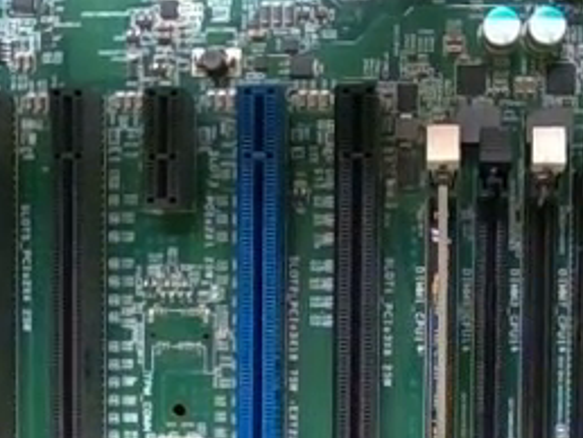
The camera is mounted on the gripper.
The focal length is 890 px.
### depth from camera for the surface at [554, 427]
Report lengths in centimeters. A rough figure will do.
I'd estimate 18 centimeters.

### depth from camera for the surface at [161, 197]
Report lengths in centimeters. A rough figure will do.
I'd estimate 19 centimeters.

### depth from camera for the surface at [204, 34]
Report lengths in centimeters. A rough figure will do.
I'd estimate 20 centimeters.

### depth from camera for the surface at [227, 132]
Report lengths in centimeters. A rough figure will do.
I'd estimate 20 centimeters.

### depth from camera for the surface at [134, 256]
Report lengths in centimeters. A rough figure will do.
I'd estimate 20 centimeters.

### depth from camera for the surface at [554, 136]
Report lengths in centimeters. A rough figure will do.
I'd estimate 17 centimeters.

